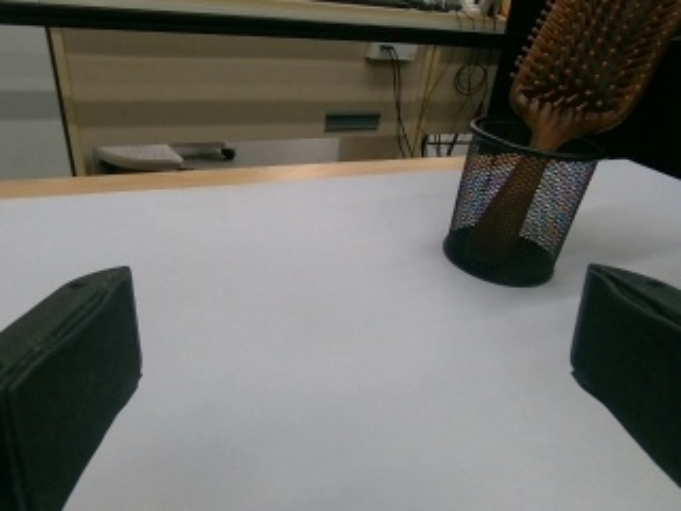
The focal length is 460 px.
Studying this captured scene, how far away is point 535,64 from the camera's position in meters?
0.343

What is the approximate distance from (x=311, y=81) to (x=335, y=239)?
1261 millimetres

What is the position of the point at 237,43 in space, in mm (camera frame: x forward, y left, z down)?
(1329, 304, -620)

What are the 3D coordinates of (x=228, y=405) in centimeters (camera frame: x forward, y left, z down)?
(21.2, 5.3, 7.0)

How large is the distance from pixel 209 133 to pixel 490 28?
0.997 m

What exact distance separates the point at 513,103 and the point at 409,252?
136 millimetres

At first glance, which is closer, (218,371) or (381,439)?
(381,439)

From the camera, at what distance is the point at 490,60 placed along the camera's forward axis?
1.739m

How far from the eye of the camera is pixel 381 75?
1.590 m

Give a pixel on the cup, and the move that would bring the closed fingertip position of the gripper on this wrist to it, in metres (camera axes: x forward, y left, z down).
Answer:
(520, 209), offset (0.198, -0.116, -0.038)

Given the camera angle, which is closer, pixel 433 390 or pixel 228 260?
pixel 433 390

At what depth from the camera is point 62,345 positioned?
6.4cm

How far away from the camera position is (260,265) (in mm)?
321

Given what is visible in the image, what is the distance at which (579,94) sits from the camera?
329 millimetres

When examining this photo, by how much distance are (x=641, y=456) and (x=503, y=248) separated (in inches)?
5.81

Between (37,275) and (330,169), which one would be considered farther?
(330,169)

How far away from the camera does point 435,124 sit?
70.40 inches

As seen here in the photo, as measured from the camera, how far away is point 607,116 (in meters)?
0.325
